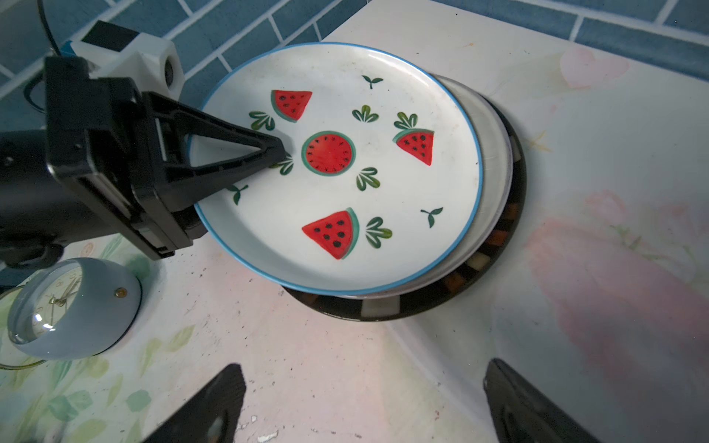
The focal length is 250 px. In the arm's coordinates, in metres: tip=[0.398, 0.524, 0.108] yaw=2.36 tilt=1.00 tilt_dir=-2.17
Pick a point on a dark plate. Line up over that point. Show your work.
Dark plate: pixel (383, 306)
Going straight down, the gripper lands at: (393, 377)
Error right in the picture ~ -0.001 m
Error up in the picture ~ 0.039 m
Picture right, in the arm's axes = (cos(yaw), sin(yaw)) = (cos(2.36), sin(2.36)) = (-0.710, 0.704)
Picture up, in the arm's axes = (-sin(yaw), cos(yaw)) = (-0.704, -0.710)
Move = error right * picture right + error up * picture up = -0.001 * (-0.710, 0.704) + 0.039 * (-0.704, -0.710) = (-0.027, -0.028) m
Target = tip + move = (0.398, 0.524) + (-0.027, -0.028) = (0.371, 0.496) m
Distance to move = sqrt((-0.027)**2 + (-0.028)**2) = 0.039 m
Lined up already (within 0.02 m)? 0.039 >= 0.02, so no
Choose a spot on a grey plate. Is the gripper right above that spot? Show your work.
Grey plate: pixel (495, 184)
Going straight down, the gripper lands at: (393, 377)
Error right in the picture ~ 0.083 m
Error up in the picture ~ 0.108 m
Picture right, in the arm's axes = (cos(yaw), sin(yaw)) = (cos(2.36), sin(2.36)) = (-0.710, 0.704)
Picture up, in the arm's axes = (-sin(yaw), cos(yaw)) = (-0.704, -0.710)
Move = error right * picture right + error up * picture up = 0.083 * (-0.710, 0.704) + 0.108 * (-0.704, -0.710) = (-0.135, -0.018) m
Target = tip + move = (0.398, 0.524) + (-0.135, -0.018) = (0.263, 0.506) m
Distance to move = sqrt((-0.135)**2 + (-0.018)**2) = 0.136 m
Lined up (within 0.02 m)? 0.136 >= 0.02, so no
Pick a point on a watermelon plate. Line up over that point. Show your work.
Watermelon plate: pixel (345, 199)
Going straight down, the gripper lands at: (393, 377)
Error right in the picture ~ -0.020 m
Error up in the picture ~ 0.107 m
Picture right, in the arm's axes = (cos(yaw), sin(yaw)) = (cos(2.36), sin(2.36)) = (-0.710, 0.704)
Picture up, in the arm's axes = (-sin(yaw), cos(yaw)) = (-0.704, -0.710)
Move = error right * picture right + error up * picture up = -0.020 * (-0.710, 0.704) + 0.107 * (-0.704, -0.710) = (-0.061, -0.090) m
Target = tip + move = (0.398, 0.524) + (-0.061, -0.090) = (0.337, 0.434) m
Distance to move = sqrt((-0.061)**2 + (-0.090)**2) = 0.109 m
Lined up already (within 0.02 m)? 0.109 >= 0.02, so no
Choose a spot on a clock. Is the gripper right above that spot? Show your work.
Clock: pixel (76, 306)
Going straight down, the gripper lands at: (393, 377)
Error right in the picture ~ -0.263 m
Error up in the picture ~ 0.052 m
Picture right, in the arm's axes = (cos(yaw), sin(yaw)) = (cos(2.36), sin(2.36)) = (-0.710, 0.704)
Picture up, in the arm's axes = (-sin(yaw), cos(yaw)) = (-0.704, -0.710)
Move = error right * picture right + error up * picture up = -0.263 * (-0.710, 0.704) + 0.052 * (-0.704, -0.710) = (0.150, -0.222) m
Target = tip + move = (0.398, 0.524) + (0.150, -0.222) = (0.548, 0.302) m
Distance to move = sqrt(0.150**2 + (-0.222)**2) = 0.268 m
Lined up (within 0.02 m)? 0.268 >= 0.02, so no
